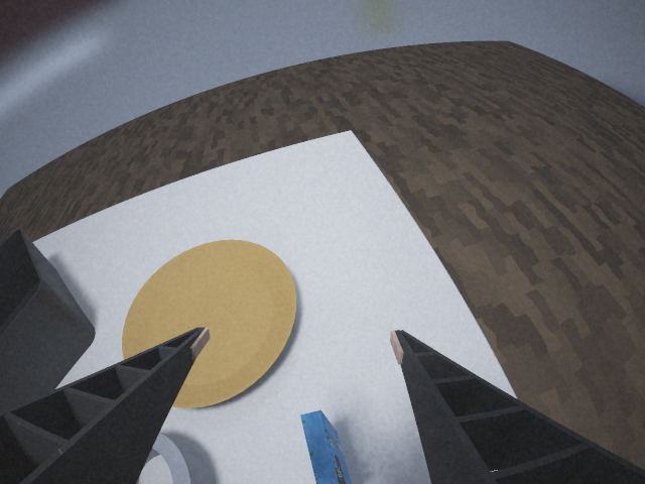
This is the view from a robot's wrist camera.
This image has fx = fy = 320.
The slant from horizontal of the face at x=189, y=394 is 27°.
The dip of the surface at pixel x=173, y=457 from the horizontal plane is 0°.
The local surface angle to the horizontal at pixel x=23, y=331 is 90°.
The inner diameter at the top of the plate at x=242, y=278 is 22.7 cm.
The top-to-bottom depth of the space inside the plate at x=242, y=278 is 1.5 cm.
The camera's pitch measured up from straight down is 45°.
